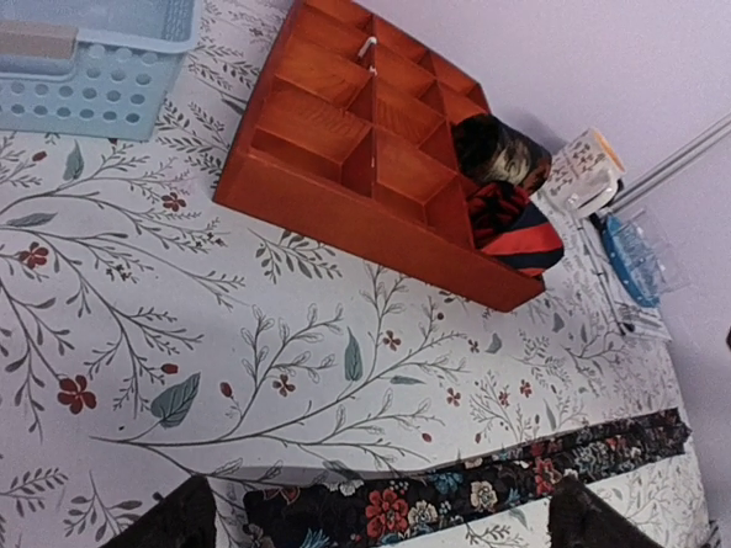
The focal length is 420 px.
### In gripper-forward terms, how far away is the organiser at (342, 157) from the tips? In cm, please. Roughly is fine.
The organiser at (342, 157) is 27cm ahead.

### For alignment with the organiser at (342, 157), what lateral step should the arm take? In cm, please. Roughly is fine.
Close to 3cm left.

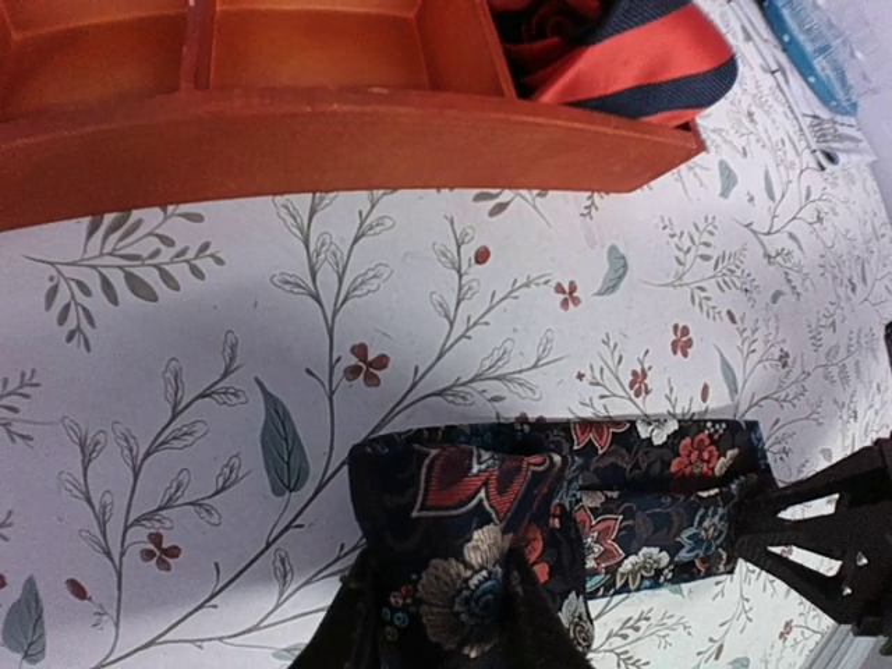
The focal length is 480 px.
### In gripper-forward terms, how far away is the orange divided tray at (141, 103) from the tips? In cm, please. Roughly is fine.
The orange divided tray is 4cm ahead.

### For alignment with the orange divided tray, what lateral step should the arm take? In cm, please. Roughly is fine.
Close to 7cm left.

